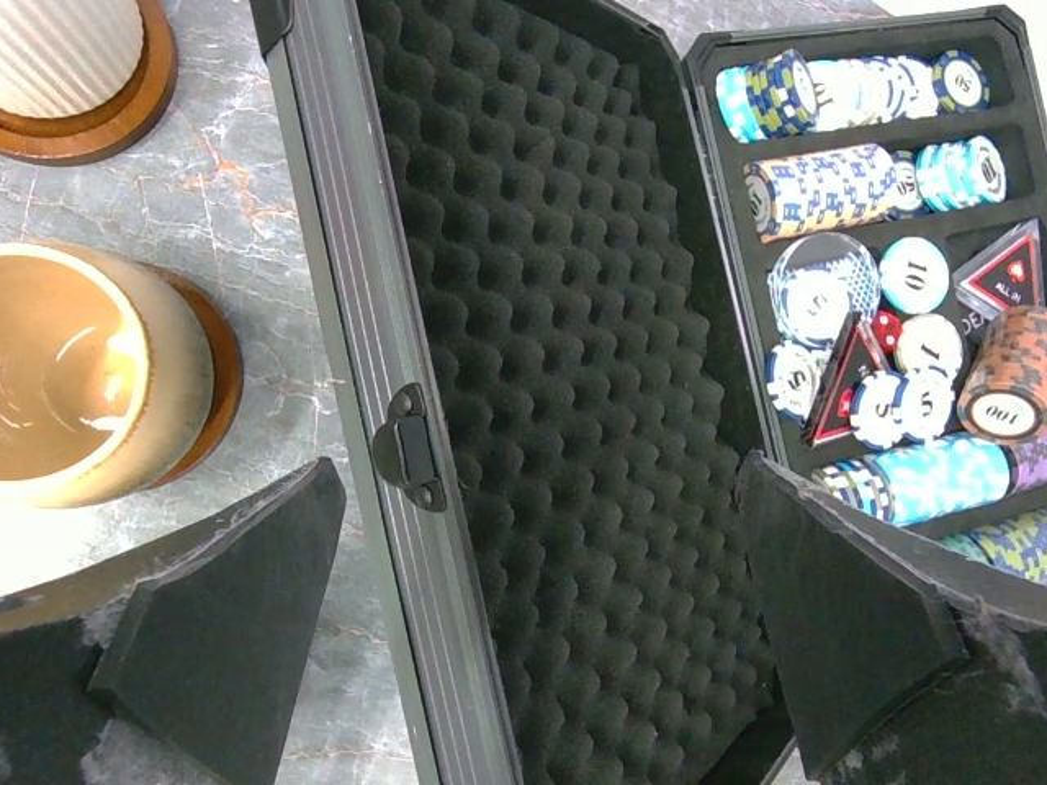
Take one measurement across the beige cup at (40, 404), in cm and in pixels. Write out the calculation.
Physical size ≈ 9.3 cm
Endpoints: (15, 504), (80, 246)
Apparent size = √((80 − 15)² + (504 − 246)²) = 266 px
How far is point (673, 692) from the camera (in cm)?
27.7
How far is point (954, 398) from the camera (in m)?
0.363
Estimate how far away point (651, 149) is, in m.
0.345
